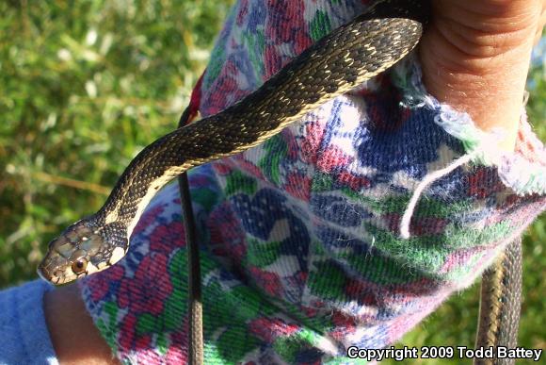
Compute the depth of the white thread in camera coordinates. Measure in cm. Roughly is fine.
=> 31 centimeters
Which is at less depth: the surface at (148, 243) or the surface at (365, 56)?
=> the surface at (365, 56)
Please report the distance between the lens and the surface at (349, 306). Measure in cm. Roughly is fine.
=> 34 centimeters
Compute the norm of the vector from the surface at (349, 306) to the white thread at (425, 185). Measure in cm. Roughly is fine.
=> 6 centimeters
Say the depth of the surface at (297, 135). Measure in cm. Roughly is fine.
=> 33 centimeters
